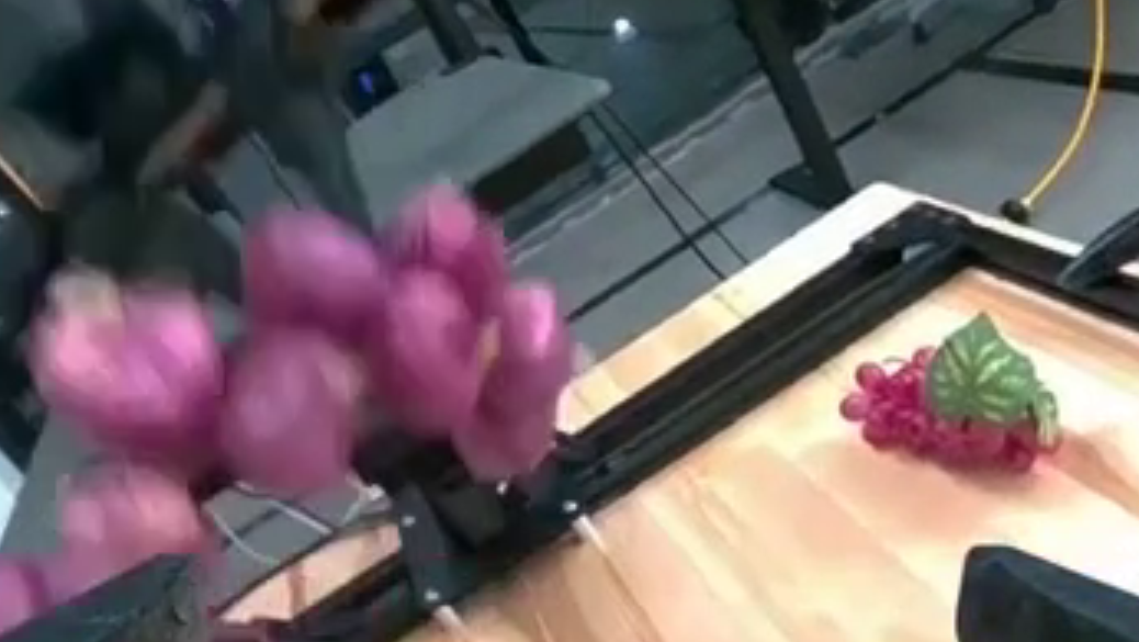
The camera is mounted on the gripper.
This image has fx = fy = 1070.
Question: Let's figure out how wide the green leaf at x=979, y=380 is. Give it in m.
Answer: Approximately 0.049 meters

